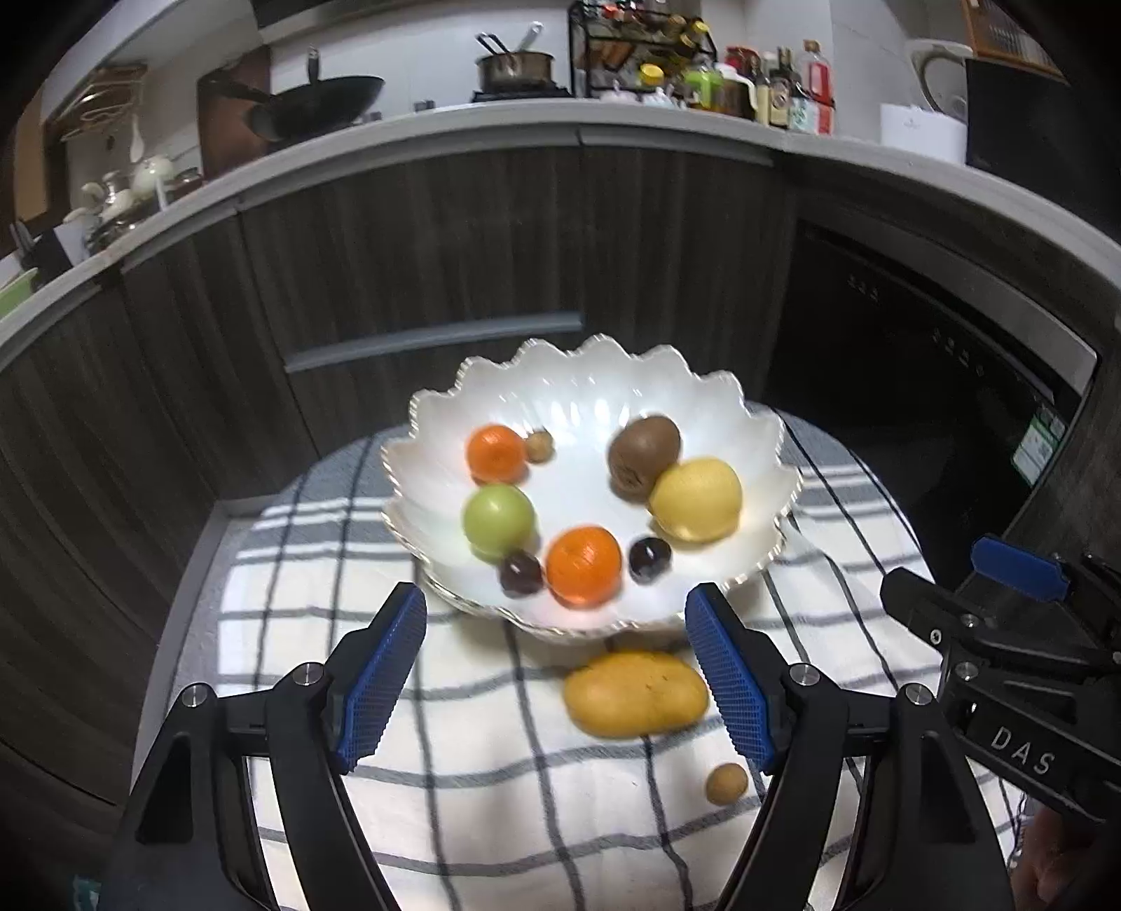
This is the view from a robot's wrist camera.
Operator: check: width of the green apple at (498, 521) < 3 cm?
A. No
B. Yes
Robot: A
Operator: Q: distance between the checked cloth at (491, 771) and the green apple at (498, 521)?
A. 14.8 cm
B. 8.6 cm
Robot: A
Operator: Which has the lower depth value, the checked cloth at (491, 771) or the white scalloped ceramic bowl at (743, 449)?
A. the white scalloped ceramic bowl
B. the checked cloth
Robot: B
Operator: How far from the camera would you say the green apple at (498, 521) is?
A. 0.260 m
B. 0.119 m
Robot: A
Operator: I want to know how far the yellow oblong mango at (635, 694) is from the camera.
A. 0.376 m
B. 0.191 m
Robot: B
